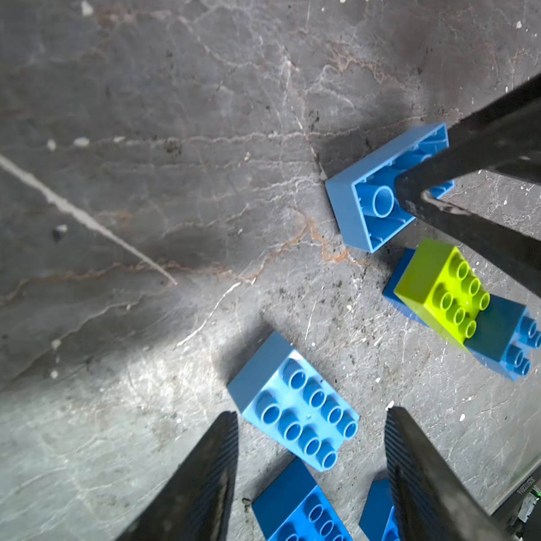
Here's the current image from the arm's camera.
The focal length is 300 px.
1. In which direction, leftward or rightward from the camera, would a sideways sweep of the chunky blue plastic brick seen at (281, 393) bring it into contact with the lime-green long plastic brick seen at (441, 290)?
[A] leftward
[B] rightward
B
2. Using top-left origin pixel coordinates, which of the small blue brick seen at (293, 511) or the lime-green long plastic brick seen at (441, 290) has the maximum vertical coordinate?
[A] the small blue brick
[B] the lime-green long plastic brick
A
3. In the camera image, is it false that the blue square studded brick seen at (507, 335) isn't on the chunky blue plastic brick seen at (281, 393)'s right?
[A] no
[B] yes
B
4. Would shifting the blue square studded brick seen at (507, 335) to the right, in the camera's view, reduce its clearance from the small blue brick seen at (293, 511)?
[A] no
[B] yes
A
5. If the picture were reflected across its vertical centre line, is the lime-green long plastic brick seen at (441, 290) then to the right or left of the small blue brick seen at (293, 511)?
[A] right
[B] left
B
